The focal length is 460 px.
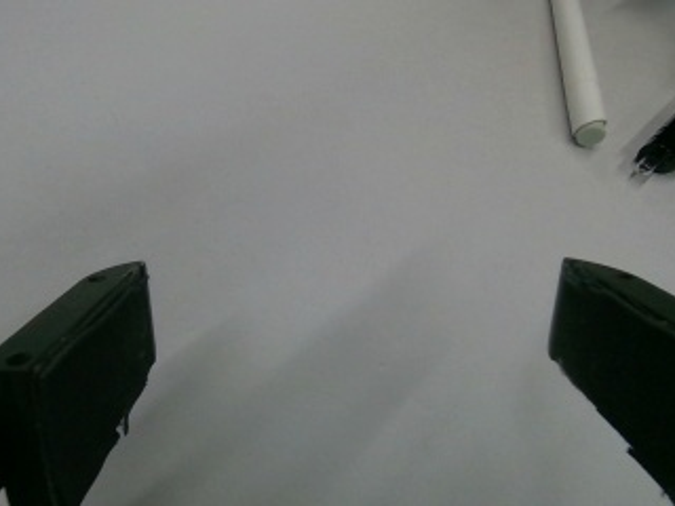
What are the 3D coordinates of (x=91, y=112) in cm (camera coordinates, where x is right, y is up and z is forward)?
(-8.8, 5.0, 15.7)

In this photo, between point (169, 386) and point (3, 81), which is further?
point (3, 81)

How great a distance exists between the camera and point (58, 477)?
0.195 feet

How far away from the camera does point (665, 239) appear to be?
0.175m

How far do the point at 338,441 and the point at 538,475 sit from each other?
5.3cm

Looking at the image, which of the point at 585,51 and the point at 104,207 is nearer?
the point at 104,207

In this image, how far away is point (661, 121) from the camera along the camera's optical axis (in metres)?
0.214

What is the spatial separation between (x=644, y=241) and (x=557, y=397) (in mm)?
76

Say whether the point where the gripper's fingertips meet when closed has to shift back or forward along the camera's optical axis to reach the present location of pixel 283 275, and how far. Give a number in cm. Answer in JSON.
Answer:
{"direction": "forward", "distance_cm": 2.4}

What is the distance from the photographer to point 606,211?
0.177m

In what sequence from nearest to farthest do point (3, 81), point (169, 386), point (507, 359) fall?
point (169, 386), point (507, 359), point (3, 81)

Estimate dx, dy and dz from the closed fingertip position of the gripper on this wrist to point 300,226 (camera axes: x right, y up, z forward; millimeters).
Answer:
(-13, 16, 34)

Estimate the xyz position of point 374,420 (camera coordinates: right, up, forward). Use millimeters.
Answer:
(9, -44, 120)

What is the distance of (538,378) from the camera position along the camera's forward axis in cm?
13.5

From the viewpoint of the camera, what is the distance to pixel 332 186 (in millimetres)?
159

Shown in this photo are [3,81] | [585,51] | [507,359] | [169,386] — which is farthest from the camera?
[585,51]

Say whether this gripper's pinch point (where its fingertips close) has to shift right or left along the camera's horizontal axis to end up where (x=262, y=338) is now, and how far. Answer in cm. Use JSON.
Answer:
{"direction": "left", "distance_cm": 2.2}

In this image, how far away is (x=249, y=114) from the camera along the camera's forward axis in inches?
6.71

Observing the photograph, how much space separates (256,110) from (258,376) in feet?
0.334

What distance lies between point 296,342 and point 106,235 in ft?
0.216

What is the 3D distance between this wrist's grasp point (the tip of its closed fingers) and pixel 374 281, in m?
0.030

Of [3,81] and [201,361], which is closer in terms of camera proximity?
[201,361]

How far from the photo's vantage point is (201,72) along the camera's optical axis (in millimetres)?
178

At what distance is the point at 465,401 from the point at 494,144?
0.106 meters

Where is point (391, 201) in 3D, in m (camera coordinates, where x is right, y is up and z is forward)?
(0.018, 0.018, 0.161)

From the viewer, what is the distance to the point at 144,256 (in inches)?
5.20

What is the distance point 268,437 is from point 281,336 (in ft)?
0.089
